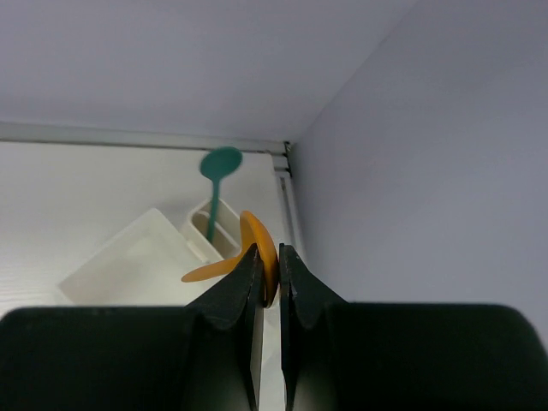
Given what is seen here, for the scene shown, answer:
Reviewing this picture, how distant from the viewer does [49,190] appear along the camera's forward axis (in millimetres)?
421

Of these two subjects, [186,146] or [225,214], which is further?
[186,146]

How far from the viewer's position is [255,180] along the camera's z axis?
544 mm

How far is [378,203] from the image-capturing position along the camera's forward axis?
16.73 inches

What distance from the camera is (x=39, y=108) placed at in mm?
427

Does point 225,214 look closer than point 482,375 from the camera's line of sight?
No

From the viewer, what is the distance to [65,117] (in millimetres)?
451

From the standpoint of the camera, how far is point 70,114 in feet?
1.466

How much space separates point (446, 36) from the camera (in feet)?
1.087

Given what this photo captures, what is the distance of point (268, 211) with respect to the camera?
53.5 cm

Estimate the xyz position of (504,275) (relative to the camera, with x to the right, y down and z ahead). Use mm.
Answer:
(201, 61, 287)

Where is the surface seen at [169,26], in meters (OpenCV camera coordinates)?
(-0.105, -0.183, 0.344)

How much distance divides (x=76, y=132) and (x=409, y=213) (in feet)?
1.484

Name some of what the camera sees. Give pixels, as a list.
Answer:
- orange spoon (255,232)

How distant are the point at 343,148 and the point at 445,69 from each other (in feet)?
0.579

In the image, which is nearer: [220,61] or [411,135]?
[411,135]

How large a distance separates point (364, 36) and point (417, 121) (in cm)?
12.3

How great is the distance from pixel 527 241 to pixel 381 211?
167mm
